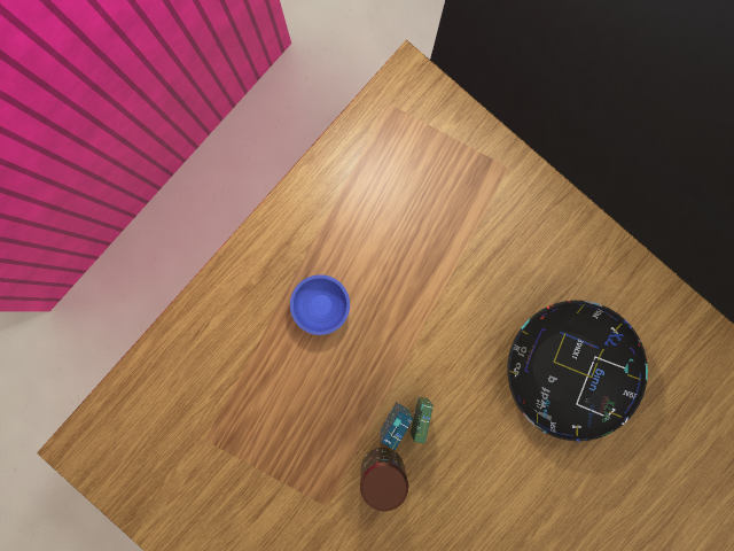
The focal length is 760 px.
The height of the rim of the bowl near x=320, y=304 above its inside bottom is 0.04 m.
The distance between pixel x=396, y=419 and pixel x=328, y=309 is 0.21 m.
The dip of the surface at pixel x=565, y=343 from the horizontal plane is 0°.
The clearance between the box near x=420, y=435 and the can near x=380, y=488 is 0.04 m.
